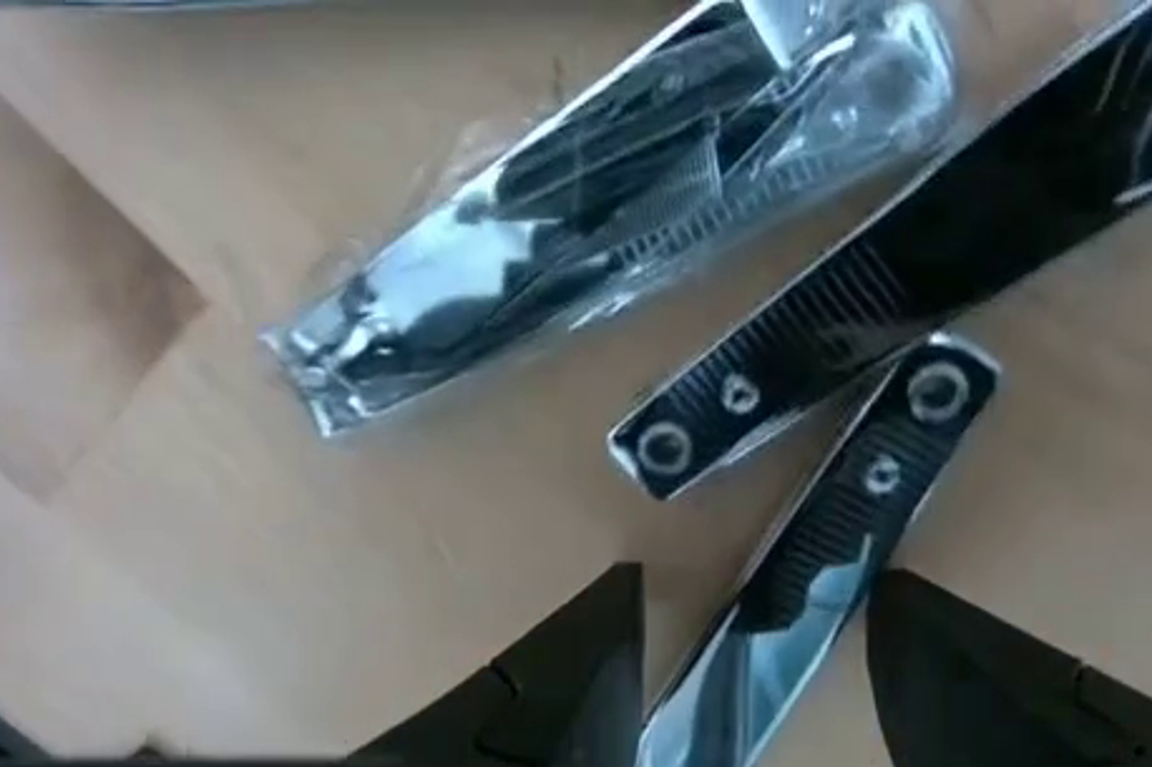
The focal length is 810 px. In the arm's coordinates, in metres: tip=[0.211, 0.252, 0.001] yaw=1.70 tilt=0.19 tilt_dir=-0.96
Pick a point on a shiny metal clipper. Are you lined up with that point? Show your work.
Shiny metal clipper: pixel (808, 592)
Going straight down, the gripper lands at: (751, 593)
Error right in the image: about 0.007 m
Error up in the image: about 0.006 m
Image right, in the arm's axes = (cos(yaw), sin(yaw)) = (cos(1.70), sin(1.70)) = (-0.129, 0.992)
Image up, in the arm's axes = (-sin(yaw), cos(yaw)) = (-0.992, -0.129)
Move = error right * image right + error up * image up = 0.007 * (-0.129, 0.992) + 0.006 * (-0.992, -0.129) = (-0.007, 0.006) m
Target = tip + move = (0.211, 0.252) + (-0.007, 0.006) = (0.204, 0.258) m
Distance to move = sqrt((-0.007)^2 + 0.006^2) = 0.009 m
Lined up (within 0.02 m)? 0.009 < 0.02, so yes
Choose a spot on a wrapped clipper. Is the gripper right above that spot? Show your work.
Wrapped clipper: pixel (607, 215)
Going straight down, the gripper lands at: (751, 593)
Error right in the image: about -0.017 m
Error up in the image: about 0.050 m
Image right, in the arm's axes = (cos(yaw), sin(yaw)) = (cos(1.70), sin(1.70)) = (-0.129, 0.992)
Image up, in the arm's axes = (-sin(yaw), cos(yaw)) = (-0.992, -0.129)
Move = error right * image right + error up * image up = -0.017 * (-0.129, 0.992) + 0.050 * (-0.992, -0.129) = (-0.047, -0.023) m
Target = tip + move = (0.211, 0.252) + (-0.047, -0.023) = (0.164, 0.229) m
Distance to move = sqrt((-0.047)^2 + (-0.023)^2) = 0.052 m
Lined up (within 0.02 m)? 0.052 >= 0.02, so no
